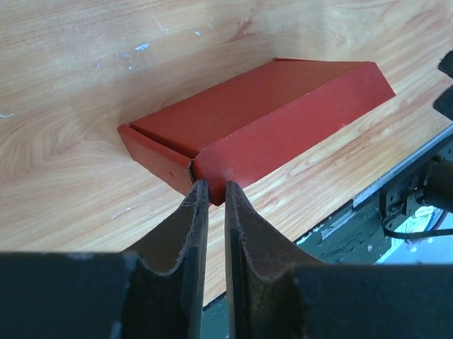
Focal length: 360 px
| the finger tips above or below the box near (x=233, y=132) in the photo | below |
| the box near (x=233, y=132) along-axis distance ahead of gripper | 0.021 m |
